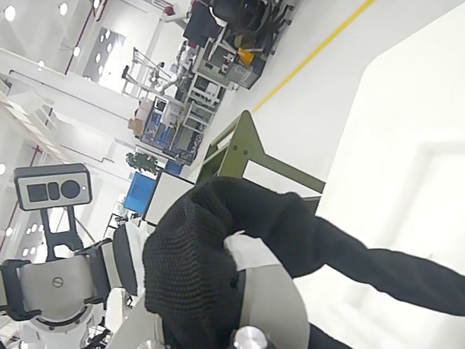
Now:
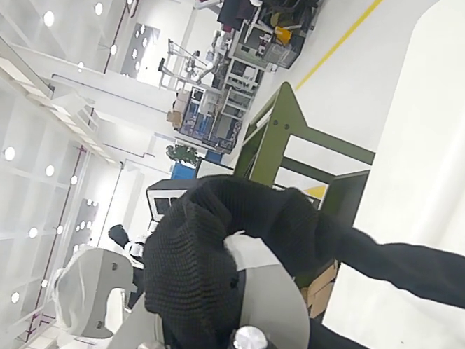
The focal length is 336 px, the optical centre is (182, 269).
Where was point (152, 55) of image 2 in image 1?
[116, 60]
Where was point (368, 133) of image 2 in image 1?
[319, 162]
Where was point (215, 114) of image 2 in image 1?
[177, 126]
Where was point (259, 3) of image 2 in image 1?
[224, 24]
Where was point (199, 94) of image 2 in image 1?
[161, 105]
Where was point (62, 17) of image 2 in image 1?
[24, 14]
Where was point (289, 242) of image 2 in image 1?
moved
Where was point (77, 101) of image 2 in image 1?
[35, 100]
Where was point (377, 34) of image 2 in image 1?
[329, 66]
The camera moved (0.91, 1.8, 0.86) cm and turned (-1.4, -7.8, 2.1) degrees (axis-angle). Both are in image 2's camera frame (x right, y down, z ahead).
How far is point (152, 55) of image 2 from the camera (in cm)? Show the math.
Match in image 1: (116, 60)
Lens distortion: too large to triangulate
Depth by eye ≈ 639.1 cm
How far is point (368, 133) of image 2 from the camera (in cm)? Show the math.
Match in image 1: (319, 162)
Lens distortion: small
Corrected for the turn = (319, 162) rotated by (1.4, 7.8, -2.1) degrees = (373, 139)
Shift in y = 139 - 133 = 6 px, too small to triangulate
Depth by eye ≈ 194.3 cm
